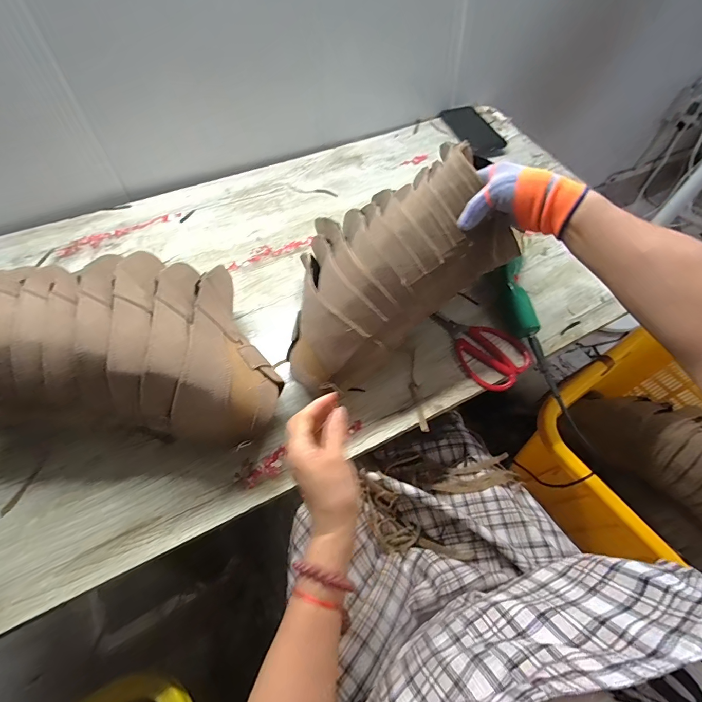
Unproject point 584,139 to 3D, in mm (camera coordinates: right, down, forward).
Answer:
(870, -789, 1432)

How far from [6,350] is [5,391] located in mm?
47

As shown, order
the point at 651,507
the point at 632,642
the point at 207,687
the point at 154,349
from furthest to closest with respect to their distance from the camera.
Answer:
the point at 651,507, the point at 207,687, the point at 154,349, the point at 632,642

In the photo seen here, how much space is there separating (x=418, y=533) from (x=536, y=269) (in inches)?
18.92

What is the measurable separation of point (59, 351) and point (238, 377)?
6.85 inches

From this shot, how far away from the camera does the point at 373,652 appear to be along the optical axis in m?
0.39

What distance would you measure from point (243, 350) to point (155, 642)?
0.73 metres

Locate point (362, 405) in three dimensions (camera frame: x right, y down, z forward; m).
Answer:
(0.016, 0.073, 0.516)

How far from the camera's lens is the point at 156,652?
0.78 metres

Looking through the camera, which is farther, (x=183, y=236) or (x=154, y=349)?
(x=183, y=236)

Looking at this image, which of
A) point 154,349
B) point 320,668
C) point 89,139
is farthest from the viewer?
point 89,139

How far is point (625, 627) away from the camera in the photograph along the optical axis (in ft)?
0.73

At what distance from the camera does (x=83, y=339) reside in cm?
39.1

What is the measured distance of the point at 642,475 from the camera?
836 millimetres

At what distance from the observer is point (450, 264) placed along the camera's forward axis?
48.0 cm

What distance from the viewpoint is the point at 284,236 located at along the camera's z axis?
690 millimetres

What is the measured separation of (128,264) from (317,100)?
1.891ft

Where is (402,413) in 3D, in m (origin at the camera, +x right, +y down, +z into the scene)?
(0.069, 0.084, 0.515)

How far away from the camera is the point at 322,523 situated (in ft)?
1.12

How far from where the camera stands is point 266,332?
581 millimetres

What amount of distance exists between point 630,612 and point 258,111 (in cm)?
92.1

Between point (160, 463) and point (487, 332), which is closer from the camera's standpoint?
point (160, 463)

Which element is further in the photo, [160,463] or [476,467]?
[476,467]
